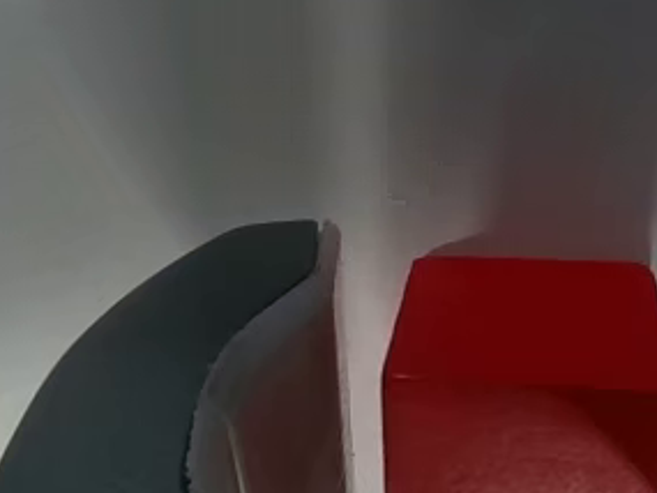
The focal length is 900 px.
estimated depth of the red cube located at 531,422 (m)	0.111
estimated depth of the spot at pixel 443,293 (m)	0.138
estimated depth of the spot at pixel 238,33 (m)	0.146
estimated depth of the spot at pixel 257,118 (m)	0.152
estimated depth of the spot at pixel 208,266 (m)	0.105
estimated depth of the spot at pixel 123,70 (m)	0.153
